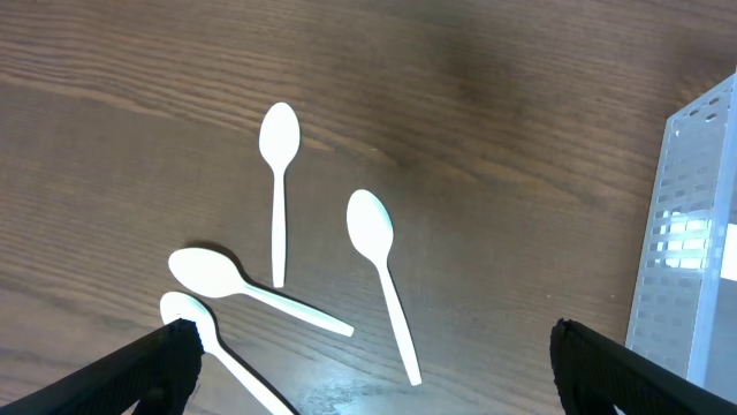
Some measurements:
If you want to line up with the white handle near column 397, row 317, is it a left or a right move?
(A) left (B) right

B

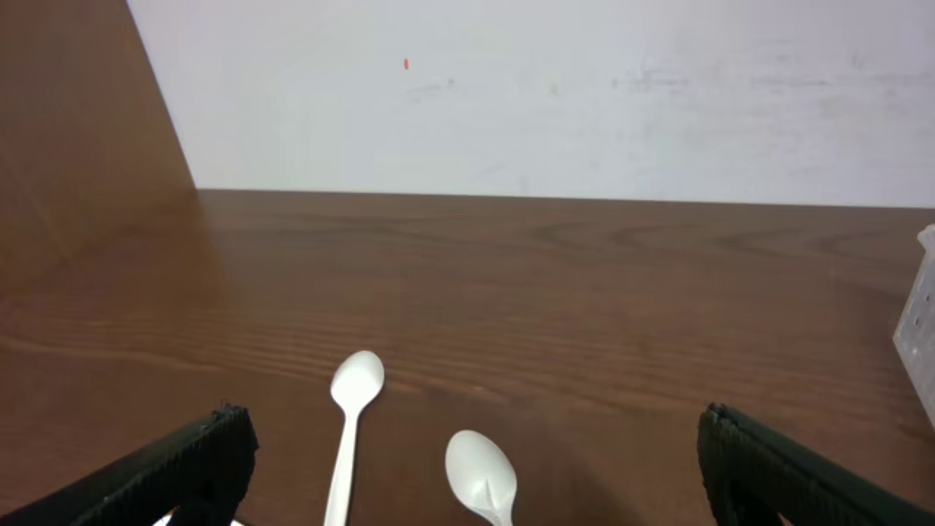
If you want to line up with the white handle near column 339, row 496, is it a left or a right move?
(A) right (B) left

B

